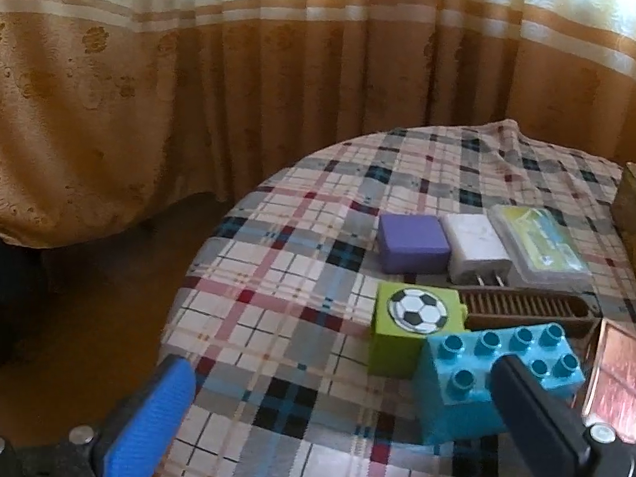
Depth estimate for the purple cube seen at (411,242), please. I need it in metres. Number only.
0.209
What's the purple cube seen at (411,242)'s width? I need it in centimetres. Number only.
4.2
